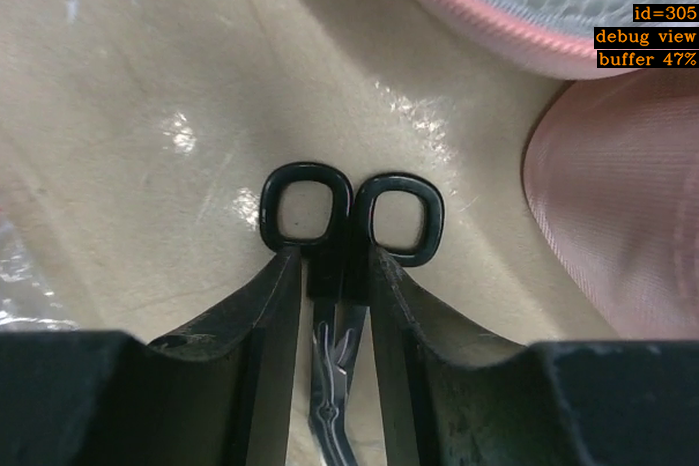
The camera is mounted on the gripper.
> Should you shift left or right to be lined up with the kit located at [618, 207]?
Right.
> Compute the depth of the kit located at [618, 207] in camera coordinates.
10.7 cm.
